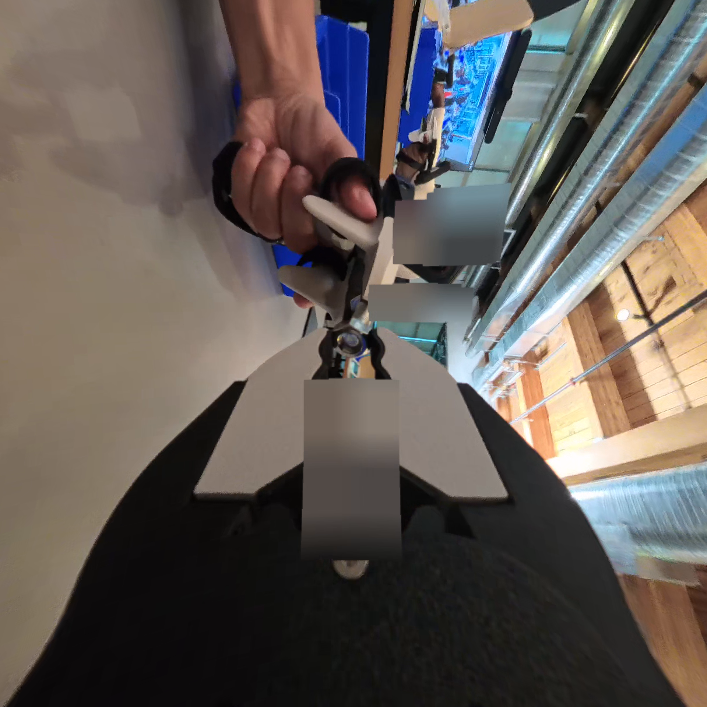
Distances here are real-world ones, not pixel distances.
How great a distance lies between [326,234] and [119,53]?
142 millimetres

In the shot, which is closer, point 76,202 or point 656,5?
point 76,202

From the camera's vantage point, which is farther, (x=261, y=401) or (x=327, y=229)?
(x=327, y=229)

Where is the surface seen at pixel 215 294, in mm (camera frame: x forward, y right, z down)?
(285, -133, -57)

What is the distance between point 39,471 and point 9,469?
0.047 feet

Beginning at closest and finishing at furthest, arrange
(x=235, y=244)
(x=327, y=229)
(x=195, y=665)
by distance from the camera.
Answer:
(x=195, y=665) < (x=327, y=229) < (x=235, y=244)

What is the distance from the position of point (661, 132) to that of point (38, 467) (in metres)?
4.541

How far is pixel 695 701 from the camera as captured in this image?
6.453 feet

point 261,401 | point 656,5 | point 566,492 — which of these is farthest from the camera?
point 656,5

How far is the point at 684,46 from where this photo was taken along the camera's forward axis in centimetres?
206.7

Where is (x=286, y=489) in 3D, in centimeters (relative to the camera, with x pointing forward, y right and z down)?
(6.6, -1.5, 3.0)

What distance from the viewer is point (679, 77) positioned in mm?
2196

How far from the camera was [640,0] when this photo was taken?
114.09 inches

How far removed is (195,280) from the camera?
252mm

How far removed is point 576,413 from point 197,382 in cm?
450.0

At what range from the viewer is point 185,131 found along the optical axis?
218mm

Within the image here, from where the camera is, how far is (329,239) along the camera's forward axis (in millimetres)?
208

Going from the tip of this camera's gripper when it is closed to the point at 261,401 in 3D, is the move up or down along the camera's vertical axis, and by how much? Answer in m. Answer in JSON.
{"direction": "down", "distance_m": 0.024}

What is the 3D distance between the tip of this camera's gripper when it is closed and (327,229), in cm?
9.8

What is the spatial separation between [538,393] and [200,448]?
17.061ft

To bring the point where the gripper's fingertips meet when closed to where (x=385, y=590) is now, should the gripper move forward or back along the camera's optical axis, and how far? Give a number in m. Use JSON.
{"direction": "back", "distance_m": 0.098}

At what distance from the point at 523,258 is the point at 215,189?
463.5cm

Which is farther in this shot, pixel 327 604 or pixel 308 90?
pixel 308 90

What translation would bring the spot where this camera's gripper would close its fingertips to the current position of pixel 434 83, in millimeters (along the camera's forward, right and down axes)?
(1064, 331, -1090)

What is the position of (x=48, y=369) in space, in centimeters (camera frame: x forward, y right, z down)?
(14.7, -15.0, 0.8)

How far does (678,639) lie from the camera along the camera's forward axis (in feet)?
7.037

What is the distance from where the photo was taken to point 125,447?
7.88 inches
